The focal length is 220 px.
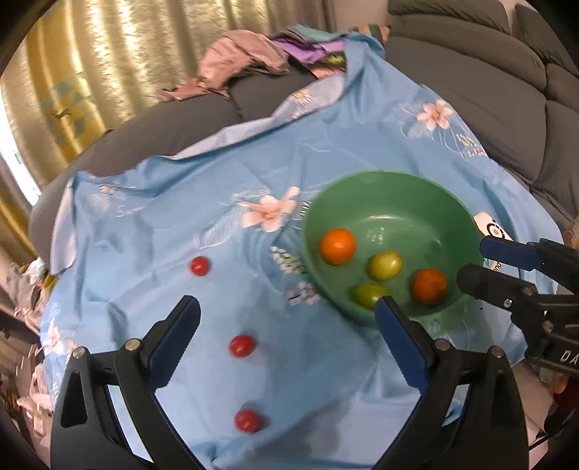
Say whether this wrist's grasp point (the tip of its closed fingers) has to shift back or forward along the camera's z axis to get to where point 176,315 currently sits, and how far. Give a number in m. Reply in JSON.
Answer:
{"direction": "back", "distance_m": 0.050}

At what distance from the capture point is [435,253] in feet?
0.82

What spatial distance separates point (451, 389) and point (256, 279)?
0.27m

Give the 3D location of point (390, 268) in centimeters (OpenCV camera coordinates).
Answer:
(11.4, 3.6, 23.3)

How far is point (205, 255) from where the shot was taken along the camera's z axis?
12.48 inches

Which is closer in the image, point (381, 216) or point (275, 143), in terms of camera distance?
point (381, 216)

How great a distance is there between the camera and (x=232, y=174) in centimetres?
45.8

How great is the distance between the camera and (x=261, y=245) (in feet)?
0.93

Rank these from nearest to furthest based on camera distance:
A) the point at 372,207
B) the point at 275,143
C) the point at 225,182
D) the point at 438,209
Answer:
1. the point at 438,209
2. the point at 372,207
3. the point at 225,182
4. the point at 275,143

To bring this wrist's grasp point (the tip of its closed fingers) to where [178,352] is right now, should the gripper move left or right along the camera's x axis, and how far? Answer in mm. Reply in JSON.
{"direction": "left", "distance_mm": 47}

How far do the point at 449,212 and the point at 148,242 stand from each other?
1.575 ft

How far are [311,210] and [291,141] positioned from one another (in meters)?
0.34

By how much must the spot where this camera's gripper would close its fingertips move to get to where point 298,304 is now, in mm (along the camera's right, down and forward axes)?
(9, 40, 102)

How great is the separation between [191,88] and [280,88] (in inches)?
10.19

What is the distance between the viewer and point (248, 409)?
16.9 centimetres

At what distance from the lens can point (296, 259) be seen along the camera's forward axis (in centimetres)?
26.3

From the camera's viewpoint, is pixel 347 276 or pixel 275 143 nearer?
pixel 347 276

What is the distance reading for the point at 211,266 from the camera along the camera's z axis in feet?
1.03

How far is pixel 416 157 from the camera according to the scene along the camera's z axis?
42.6 cm

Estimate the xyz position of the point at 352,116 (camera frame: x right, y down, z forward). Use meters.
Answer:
(0.180, -0.349, 0.562)

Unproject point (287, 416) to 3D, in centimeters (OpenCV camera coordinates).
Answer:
(-0.2, 16.7, 15.5)

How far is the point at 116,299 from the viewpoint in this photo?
263mm

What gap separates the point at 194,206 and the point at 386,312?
0.41 meters

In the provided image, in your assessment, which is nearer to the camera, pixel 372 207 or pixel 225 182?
pixel 372 207

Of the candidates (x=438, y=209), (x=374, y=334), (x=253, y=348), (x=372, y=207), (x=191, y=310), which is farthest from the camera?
(x=372, y=207)

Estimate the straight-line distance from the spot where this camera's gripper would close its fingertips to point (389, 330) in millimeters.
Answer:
63

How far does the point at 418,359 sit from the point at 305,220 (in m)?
0.19
